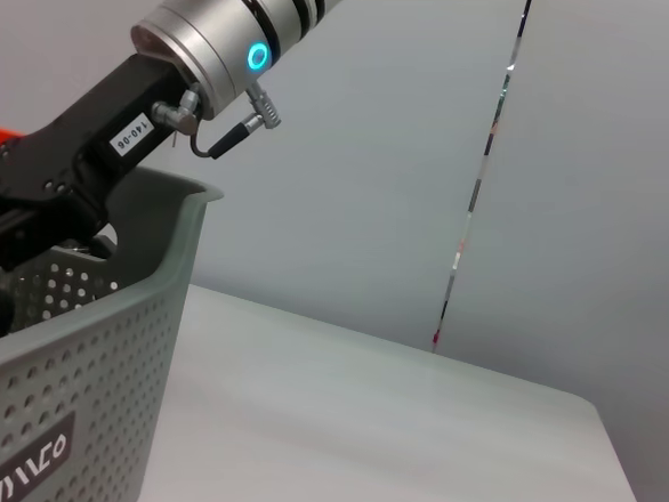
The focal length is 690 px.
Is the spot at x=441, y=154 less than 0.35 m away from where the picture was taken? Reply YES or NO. NO
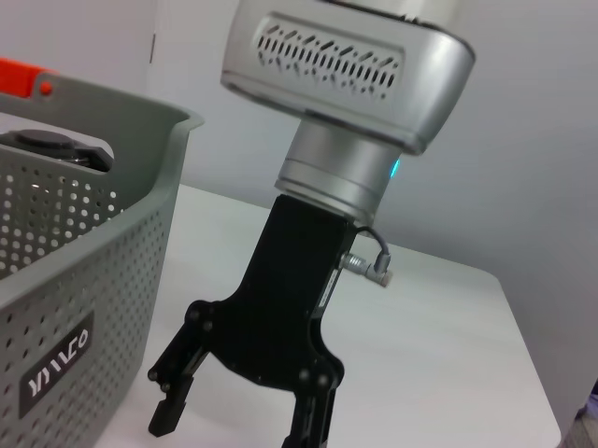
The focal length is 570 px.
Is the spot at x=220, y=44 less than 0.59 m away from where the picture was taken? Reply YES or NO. NO
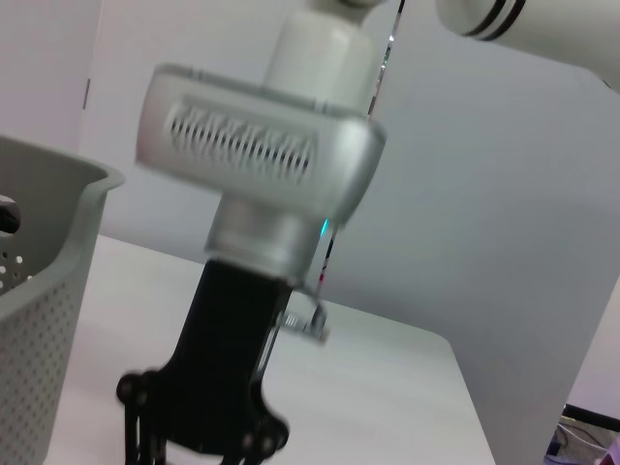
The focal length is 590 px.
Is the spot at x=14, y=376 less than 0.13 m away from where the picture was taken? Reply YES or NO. NO
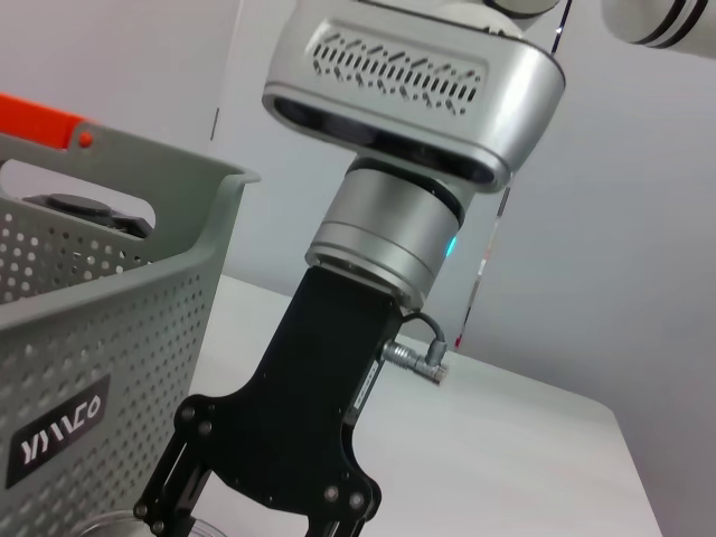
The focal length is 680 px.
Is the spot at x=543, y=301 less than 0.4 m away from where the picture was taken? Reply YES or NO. NO
